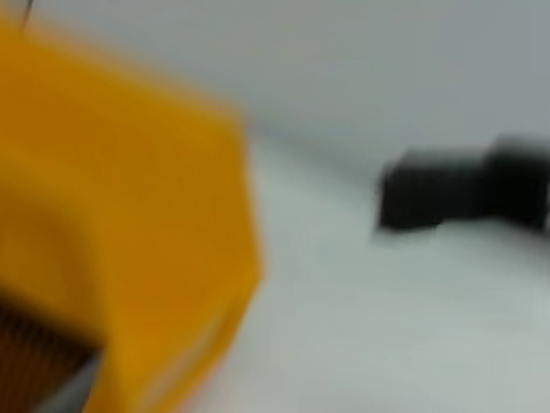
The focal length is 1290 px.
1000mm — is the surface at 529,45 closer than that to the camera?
yes
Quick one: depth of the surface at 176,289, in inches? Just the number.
21.3
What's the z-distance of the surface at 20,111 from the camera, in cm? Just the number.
54.5
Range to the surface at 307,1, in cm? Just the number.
83.3
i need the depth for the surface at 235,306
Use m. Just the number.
0.524
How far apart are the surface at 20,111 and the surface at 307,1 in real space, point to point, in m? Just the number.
0.330
